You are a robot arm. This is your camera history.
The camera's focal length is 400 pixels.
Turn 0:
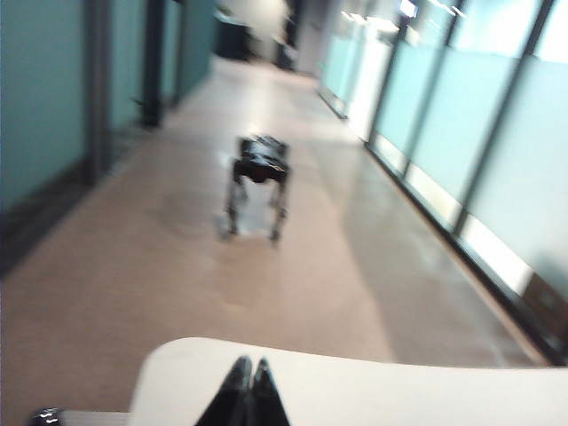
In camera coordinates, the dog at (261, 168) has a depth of 6.9 ft.
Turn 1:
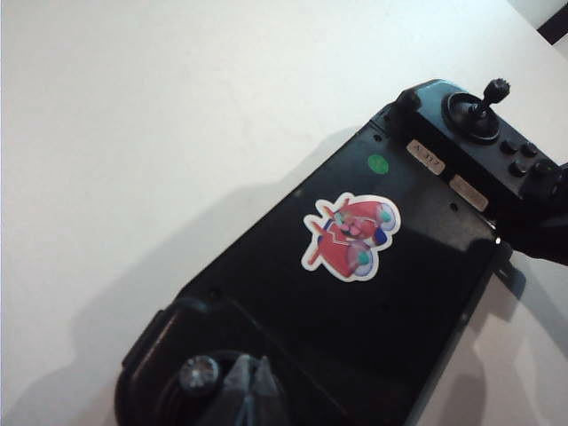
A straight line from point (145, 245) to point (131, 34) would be 0.3 ft long.
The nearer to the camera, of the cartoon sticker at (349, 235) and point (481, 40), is the cartoon sticker at (349, 235).
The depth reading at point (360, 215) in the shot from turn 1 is 0.5 ft.
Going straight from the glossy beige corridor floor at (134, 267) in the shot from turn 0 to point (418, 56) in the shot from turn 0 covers 9.4 ft.
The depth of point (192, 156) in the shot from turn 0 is 10.8 ft.
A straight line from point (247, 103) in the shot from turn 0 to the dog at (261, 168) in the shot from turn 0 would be 11.7 ft long.
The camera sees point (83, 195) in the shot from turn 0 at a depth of 7.6 ft.
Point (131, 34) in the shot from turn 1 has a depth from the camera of 0.6 ft.
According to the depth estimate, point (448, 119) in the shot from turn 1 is 0.6 ft from the camera.
